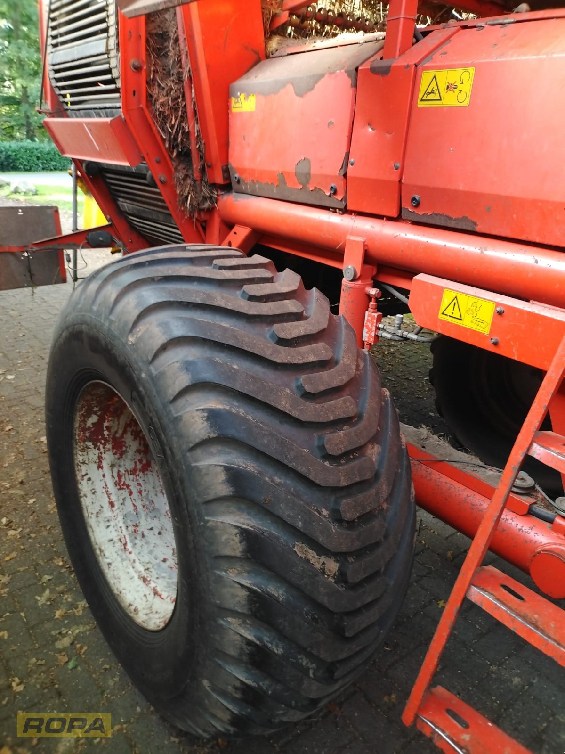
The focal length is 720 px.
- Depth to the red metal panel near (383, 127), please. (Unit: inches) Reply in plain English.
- The depth of the red metal panel near (383, 127) is 81.5 in.
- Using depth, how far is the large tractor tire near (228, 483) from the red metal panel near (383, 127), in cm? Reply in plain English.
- The distance from the large tractor tire near (228, 483) to the red metal panel near (383, 127) is 114.3 cm.
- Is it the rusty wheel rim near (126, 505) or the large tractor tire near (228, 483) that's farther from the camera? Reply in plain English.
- As for the rusty wheel rim near (126, 505) and the large tractor tire near (228, 483), the farther away is the rusty wheel rim.
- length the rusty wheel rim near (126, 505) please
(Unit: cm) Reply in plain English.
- The maximum extent of the rusty wheel rim near (126, 505) is roughly 79.1 cm.
